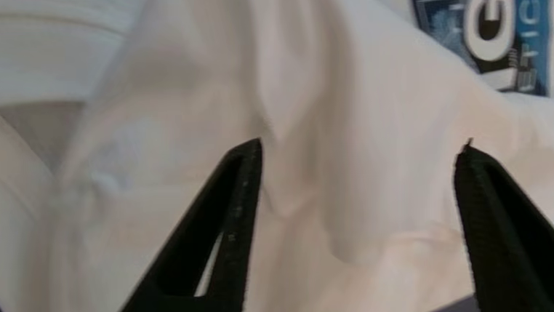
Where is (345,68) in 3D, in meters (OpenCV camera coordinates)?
(0.021, -0.027, 0.143)

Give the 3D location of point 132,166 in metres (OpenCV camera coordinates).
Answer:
(-0.036, 0.003, 0.123)

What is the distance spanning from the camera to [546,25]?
293 mm

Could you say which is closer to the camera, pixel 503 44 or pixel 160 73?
pixel 160 73

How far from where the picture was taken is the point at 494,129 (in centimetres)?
20.9

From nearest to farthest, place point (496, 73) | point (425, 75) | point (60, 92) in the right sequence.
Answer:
point (60, 92) → point (425, 75) → point (496, 73)

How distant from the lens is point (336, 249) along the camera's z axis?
17.8 centimetres

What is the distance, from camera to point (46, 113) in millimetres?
128

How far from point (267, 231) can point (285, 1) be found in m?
0.075

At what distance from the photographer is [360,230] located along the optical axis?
0.171 m

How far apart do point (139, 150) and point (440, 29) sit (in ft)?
0.537

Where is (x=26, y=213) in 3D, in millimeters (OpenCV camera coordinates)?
(-64, 15, 128)

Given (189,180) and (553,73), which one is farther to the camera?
(553,73)

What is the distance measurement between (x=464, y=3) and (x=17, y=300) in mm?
226

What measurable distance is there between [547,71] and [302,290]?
23.9 cm

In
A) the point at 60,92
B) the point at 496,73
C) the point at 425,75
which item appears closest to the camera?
the point at 60,92

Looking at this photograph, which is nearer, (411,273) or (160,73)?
(160,73)

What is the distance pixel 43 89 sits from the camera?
0.389ft

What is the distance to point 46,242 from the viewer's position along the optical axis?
0.433 feet

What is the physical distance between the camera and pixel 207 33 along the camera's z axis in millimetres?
126

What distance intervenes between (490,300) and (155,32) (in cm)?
10.0

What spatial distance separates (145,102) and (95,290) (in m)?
0.054

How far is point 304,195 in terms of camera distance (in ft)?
0.544
